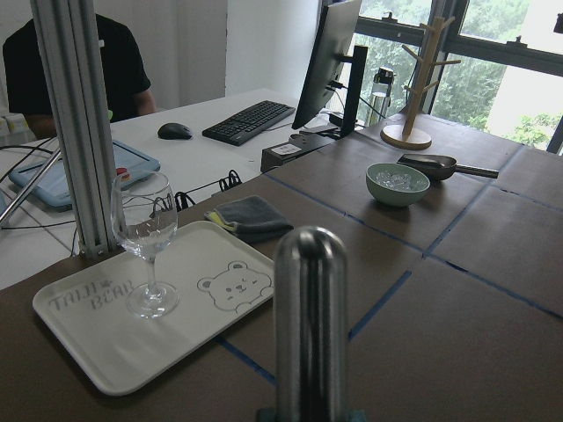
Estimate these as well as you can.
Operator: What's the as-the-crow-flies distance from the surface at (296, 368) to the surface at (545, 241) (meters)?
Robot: 0.886
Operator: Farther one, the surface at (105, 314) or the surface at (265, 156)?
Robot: surface at (265, 156)
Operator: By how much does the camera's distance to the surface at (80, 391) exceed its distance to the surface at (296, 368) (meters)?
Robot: 0.345
